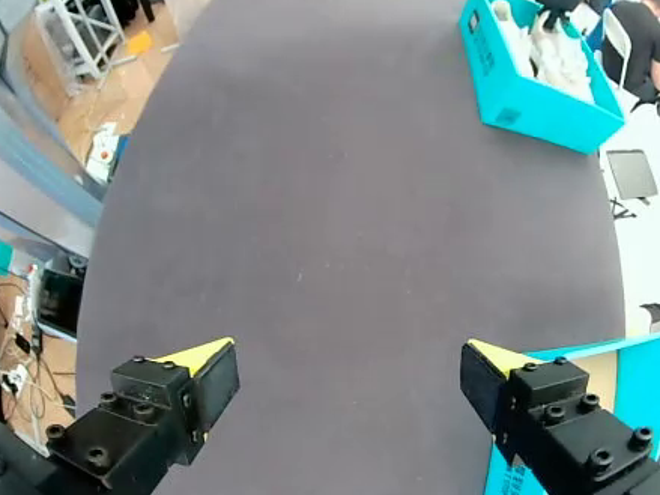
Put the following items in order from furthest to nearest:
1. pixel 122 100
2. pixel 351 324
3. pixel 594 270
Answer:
pixel 122 100 > pixel 594 270 > pixel 351 324

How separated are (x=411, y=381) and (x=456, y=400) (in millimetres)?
75

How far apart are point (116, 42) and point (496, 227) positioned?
258.5 cm

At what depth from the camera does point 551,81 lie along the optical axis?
1.577 feet

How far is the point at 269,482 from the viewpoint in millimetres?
339

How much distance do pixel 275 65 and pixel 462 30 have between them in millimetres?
457

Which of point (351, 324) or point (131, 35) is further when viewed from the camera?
point (131, 35)

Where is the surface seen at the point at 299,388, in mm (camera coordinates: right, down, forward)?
(-41, 182, 379)

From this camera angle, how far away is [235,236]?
1.409 feet

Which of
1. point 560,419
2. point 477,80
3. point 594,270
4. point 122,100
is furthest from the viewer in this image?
point 122,100

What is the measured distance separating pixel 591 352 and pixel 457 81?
54.0cm

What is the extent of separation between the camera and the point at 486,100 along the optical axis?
48.9cm

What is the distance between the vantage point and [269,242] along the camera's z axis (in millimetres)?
430

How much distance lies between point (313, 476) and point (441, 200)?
1.448 ft

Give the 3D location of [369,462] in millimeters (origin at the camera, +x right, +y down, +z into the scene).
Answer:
(47, 290, 352)

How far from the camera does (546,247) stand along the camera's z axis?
1.465 ft

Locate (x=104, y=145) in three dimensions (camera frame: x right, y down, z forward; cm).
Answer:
(-81.9, -34.9, 88.3)

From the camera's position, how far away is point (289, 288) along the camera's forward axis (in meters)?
0.415

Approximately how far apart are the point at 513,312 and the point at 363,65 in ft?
1.681

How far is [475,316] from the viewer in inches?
16.23

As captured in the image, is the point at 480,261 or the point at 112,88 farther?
the point at 112,88

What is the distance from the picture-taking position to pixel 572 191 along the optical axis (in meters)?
0.482
